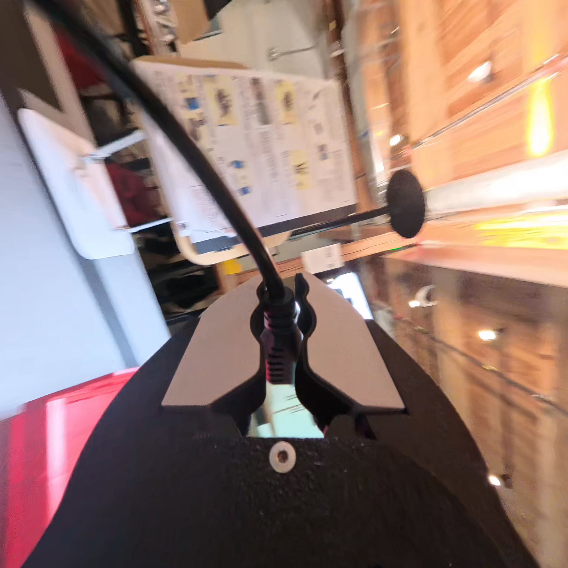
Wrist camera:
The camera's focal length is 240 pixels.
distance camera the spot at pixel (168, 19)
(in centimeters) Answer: Somewhere near 165.6 centimeters.
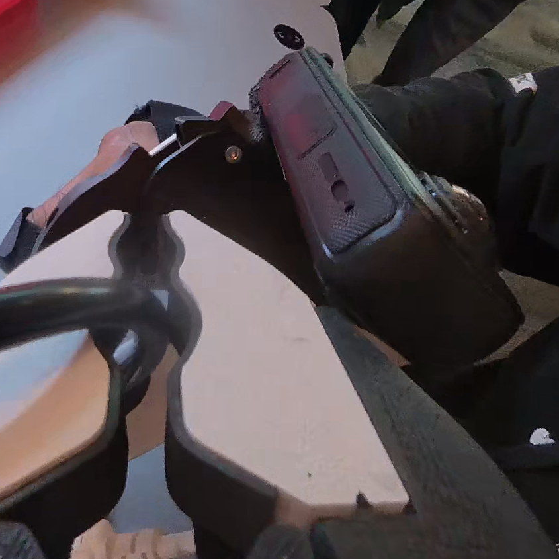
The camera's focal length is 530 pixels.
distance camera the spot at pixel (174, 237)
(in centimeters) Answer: Somewhere near 11.2 centimeters.
